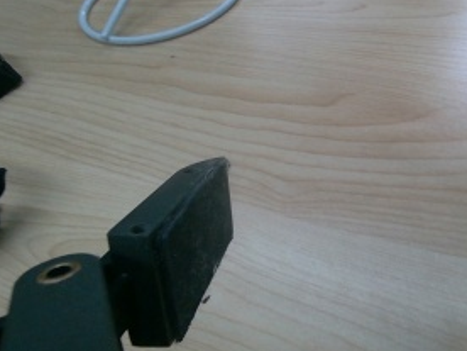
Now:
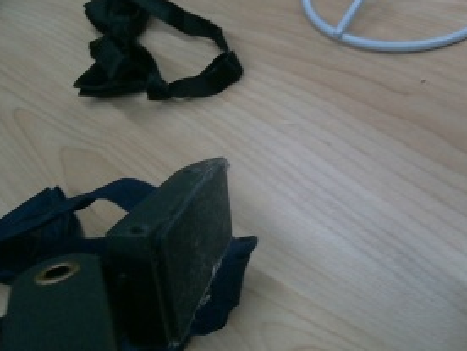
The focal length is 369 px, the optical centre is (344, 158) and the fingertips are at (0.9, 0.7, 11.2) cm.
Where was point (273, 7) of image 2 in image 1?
[55, 30]
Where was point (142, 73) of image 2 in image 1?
out of view
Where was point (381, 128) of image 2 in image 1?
[137, 92]
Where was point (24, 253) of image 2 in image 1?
out of view
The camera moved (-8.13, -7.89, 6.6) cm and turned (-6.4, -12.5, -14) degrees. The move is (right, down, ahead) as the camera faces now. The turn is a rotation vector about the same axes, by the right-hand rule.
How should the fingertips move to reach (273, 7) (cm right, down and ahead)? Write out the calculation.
In image 1: (55, 30)
Lens distortion: small
Corrected for the turn = (55, 30) rotated by (6.4, 12.5, 14) degrees = (195, -52)
Parallax in x = 195 - 273 = -78 px
Pixels from centre = 195 - 344 = -149 px
Depth = (focal length × move right - pixels from centre × move ahead) / parallax = (369 × (-8.13) - (-149) × 6.6) / (-78) = (-2999.97 - (-983.4)) / (-78) = -2016.57 / (-78) = 25.9 cm
Right of the camera = (x - centre x) × depth / focal length = (273 - 344) × 25.9 / 369 = -5.0 cm
Down from the camera = (y - centre y) × depth / focal length = (7 - 158) × 25.9 / 369 = -10.6 cm
From the fingertips = (right, down, depth) - fingertips = (-5.0, -10.6, 25.9) - (0.9, 0.7, 11.2) = (-5.9, -11.3, 14.7) cm
Is that point where the fingertips would close? no
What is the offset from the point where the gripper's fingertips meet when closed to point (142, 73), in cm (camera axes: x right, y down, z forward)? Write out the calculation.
In image 1: out of view, so can't triangulate
Depth ≈ 20.2 cm
Right of the camera = (x - centre x) × depth / focal length = (142 - 344) × 20.2 / 369 = -11.1 cm
Down from the camera = (y - centre y) × depth / focal length = (73 - 158) × 20.2 / 369 = -4.7 cm
From the fingertips = (right, down, depth) - fingertips = (-11.1, -4.7, 20.2) - (0.9, 0.7, 11.2) = (-12.0, -5.4, 9.0) cm
Is that point where the fingertips would close? no
